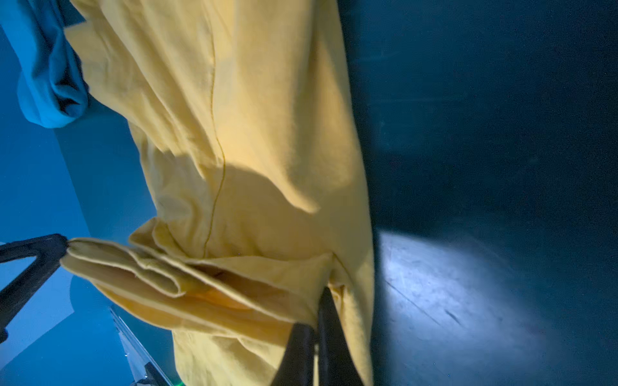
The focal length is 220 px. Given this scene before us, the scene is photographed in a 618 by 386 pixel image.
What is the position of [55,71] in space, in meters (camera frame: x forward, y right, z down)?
(0.238, -0.280, -0.114)

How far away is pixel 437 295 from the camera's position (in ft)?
0.312

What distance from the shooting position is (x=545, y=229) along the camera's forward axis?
71mm

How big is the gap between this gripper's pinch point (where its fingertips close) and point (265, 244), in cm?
4.2

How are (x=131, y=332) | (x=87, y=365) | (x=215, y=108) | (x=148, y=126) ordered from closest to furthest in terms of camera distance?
(x=215, y=108), (x=148, y=126), (x=131, y=332), (x=87, y=365)

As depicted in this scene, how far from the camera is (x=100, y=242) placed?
16.1 cm

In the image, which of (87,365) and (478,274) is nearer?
(478,274)

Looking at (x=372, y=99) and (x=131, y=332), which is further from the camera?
(x=131, y=332)

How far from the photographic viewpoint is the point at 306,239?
0.111 metres

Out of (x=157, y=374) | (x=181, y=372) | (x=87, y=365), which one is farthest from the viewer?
(x=87, y=365)

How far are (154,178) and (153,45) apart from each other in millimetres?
91

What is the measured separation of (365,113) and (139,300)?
17.5 cm

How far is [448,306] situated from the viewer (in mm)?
94

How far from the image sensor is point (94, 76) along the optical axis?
0.173m

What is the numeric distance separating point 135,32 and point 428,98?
175 millimetres

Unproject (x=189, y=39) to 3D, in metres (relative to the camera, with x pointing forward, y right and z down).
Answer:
(0.121, -0.067, -0.075)

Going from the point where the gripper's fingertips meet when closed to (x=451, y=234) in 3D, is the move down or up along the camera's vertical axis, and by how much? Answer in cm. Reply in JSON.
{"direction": "up", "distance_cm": 3.1}

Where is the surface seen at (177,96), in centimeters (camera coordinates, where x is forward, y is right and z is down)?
(13.8, -8.4, -5.1)

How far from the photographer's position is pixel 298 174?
0.326 ft

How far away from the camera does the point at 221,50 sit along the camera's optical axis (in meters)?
0.112

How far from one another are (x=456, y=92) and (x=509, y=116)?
1.7cm

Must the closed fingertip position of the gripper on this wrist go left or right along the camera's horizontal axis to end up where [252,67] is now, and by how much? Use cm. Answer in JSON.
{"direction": "left", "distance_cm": 2.3}

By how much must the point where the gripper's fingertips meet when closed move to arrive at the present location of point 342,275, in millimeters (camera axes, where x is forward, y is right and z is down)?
(9, 17, -9)

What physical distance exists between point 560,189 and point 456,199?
0.027 metres

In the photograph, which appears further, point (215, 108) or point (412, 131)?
point (215, 108)

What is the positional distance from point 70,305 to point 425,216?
31.36 inches

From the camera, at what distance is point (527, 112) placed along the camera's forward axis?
0.066m
